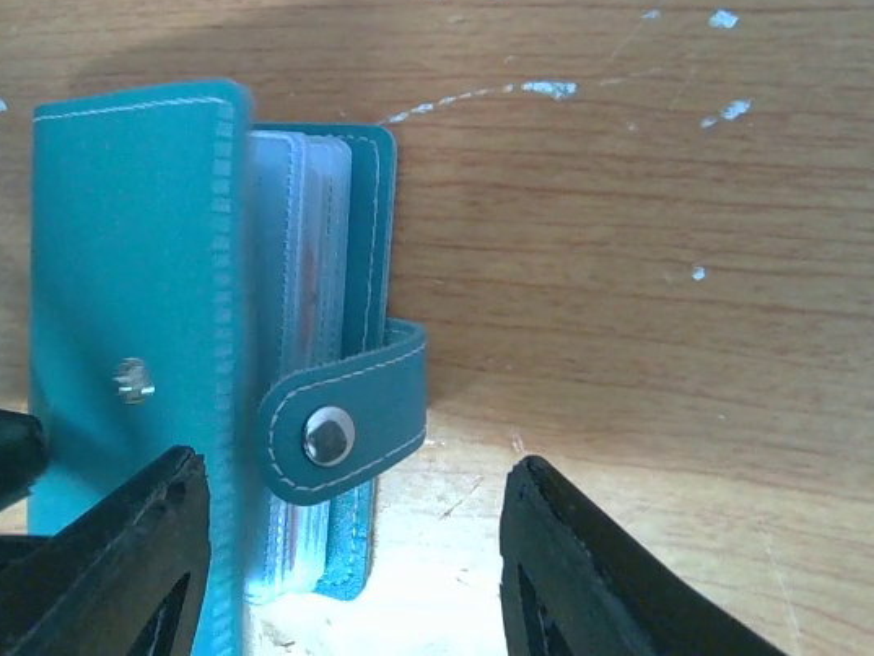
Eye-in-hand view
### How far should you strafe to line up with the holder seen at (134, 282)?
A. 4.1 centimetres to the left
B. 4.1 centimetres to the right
A. 4.1 centimetres to the left

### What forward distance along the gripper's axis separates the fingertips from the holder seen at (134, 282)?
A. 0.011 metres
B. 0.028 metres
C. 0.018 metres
B. 0.028 metres

